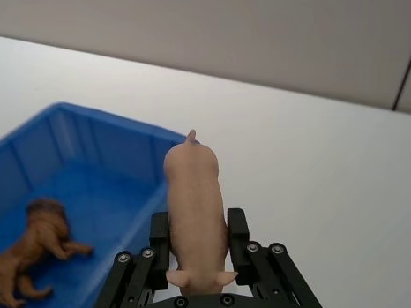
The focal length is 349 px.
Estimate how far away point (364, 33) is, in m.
0.425
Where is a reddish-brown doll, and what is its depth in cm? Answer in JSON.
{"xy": [27, 260], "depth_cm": 27.1}
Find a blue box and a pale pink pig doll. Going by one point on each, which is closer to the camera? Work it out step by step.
Blue box: pixel (14, 169), depth ≈ 33.4 cm
Pale pink pig doll: pixel (194, 207), depth ≈ 15.5 cm
Comparison: 15.5 < 33.4
Closer: pale pink pig doll
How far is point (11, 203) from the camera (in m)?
0.338
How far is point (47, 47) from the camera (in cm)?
65.1
